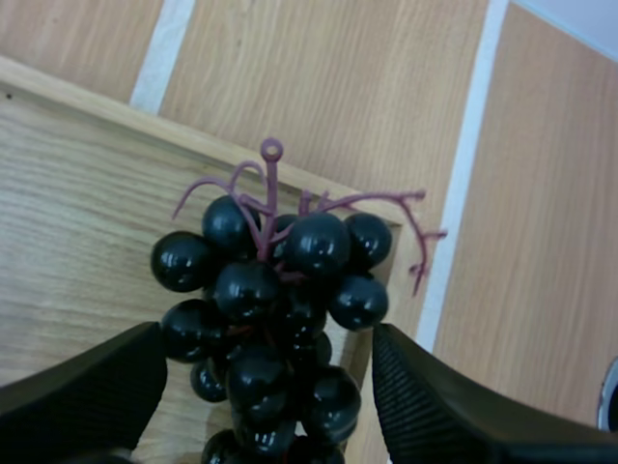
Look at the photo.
The estimated depth of the spot at (x=85, y=249) from the camera is fifteen centimetres.
From the camera, the spot at (x=372, y=297) is more distant than the spot at (x=458, y=439) by six centimetres.
The difference in camera distance, the spot at (x=246, y=80) minus the spot at (x=134, y=362), is eight centimetres.
The real-world distance between the spot at (x=246, y=80) and the spot at (x=226, y=91) is approximately one centimetre.
In camera coordinates, the spot at (x=226, y=91) has a depth of seventeen centimetres.
Seen from the camera, the spot at (x=433, y=32) lies at a depth of twenty-one centimetres.
The direct distance between the spot at (x=85, y=249) and the spot at (x=134, y=362) works out to seven centimetres.
